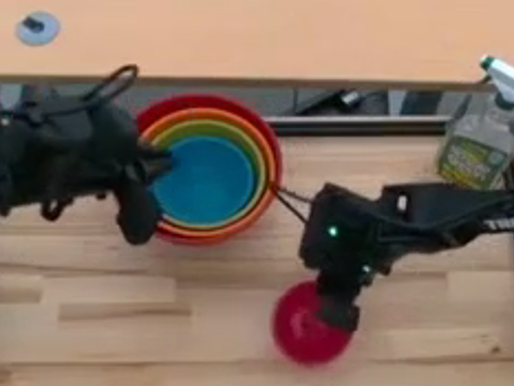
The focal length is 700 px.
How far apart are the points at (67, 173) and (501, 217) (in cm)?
45.6
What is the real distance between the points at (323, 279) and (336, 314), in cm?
7.0
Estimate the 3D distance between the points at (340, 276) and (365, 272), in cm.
4.1
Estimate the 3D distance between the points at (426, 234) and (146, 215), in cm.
30.7
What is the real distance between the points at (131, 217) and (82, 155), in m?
0.083
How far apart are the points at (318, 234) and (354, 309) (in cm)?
10.5
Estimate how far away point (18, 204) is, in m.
0.723
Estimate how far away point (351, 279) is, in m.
0.912
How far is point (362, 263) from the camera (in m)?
0.881
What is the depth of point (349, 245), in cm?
89.3
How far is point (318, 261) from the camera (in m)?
0.875
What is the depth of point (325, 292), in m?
0.894
